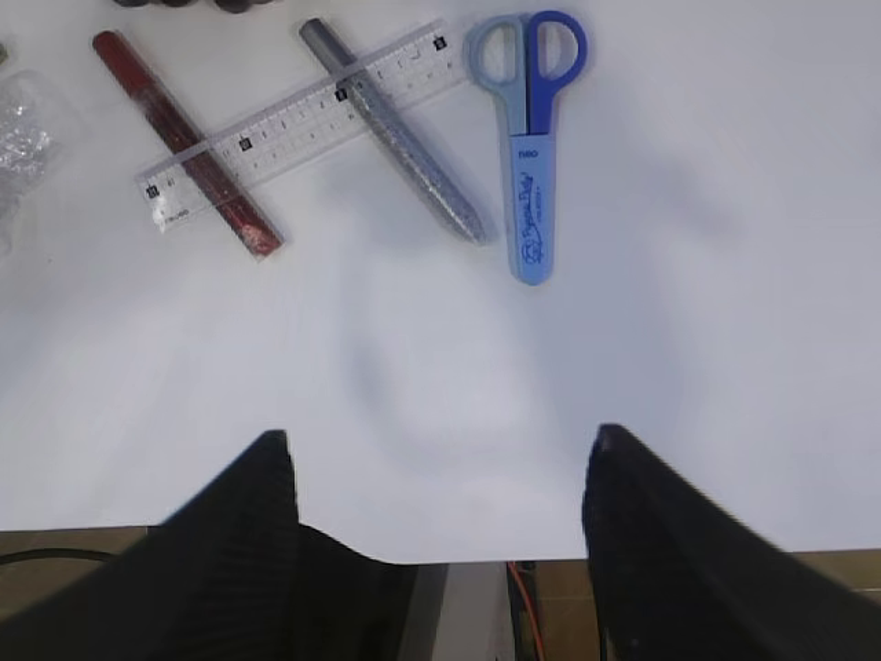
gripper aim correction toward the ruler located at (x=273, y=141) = 7.1 centimetres left and 1.3 centimetres up
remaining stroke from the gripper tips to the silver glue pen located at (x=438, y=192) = 20.4 centimetres
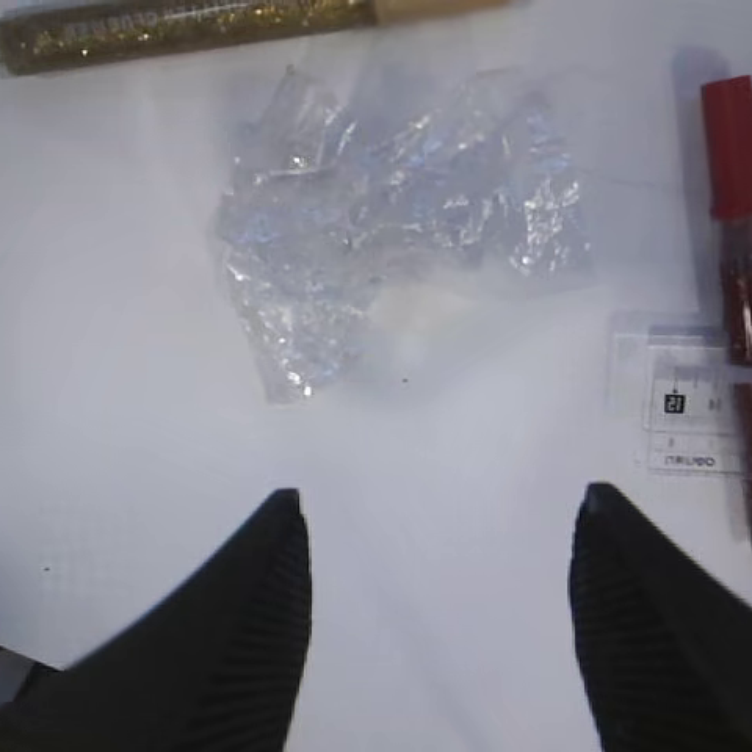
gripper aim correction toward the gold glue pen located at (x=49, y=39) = 9.5 centimetres left and 6.3 centimetres up
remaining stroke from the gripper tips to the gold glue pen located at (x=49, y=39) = 11.3 centimetres
